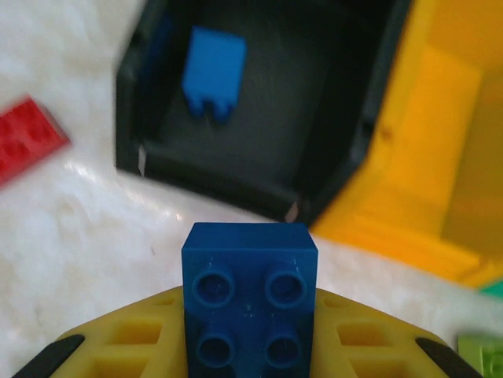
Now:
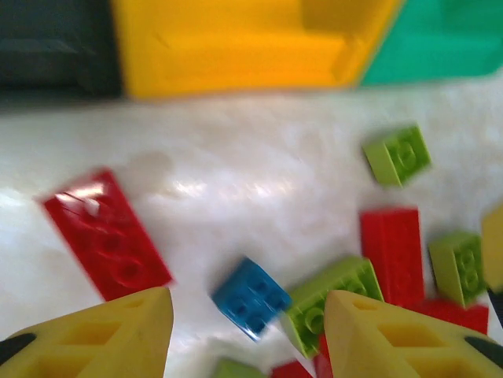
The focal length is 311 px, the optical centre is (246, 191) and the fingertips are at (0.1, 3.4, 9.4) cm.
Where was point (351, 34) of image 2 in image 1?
[486, 256]
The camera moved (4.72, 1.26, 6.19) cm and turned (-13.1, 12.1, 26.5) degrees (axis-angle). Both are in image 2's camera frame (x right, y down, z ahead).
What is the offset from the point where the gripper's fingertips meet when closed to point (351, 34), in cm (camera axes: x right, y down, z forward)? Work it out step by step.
Same point in image 1: (486, 256)
Lens distortion: small
Without the rotation = (486, 256) rotated by (13.1, -12.1, -26.5) degrees = (387, 96)
Shift in y = 96 − 34 = 62 px
Pixels from centre = 96 − 191 = -95 px
Depth = (focal length × move down − pixels from centre × move ahead) / shift = (311 × 1.26 − (-95) × 6.19) / 62 = (391.86 − (-588.05)) / 62 = 979.91 / 62 = 15.8 cm
Right of the camera = (x − centre x) × depth / focal length = (351 − 246) × 15.8 / 311 = 5.3 cm
Down from the camera = (y − centre y) × depth / focal length = (34 − 191) × 15.8 / 311 = -8.0 cm
From the fingertips = (right, down, depth) − fingertips = (5.3, -8.0, 15.8) − (0.1, 3.4, 9.4) = (5.2, -11.4, 6.4) cm
Would closing now pinch that exact spot? no
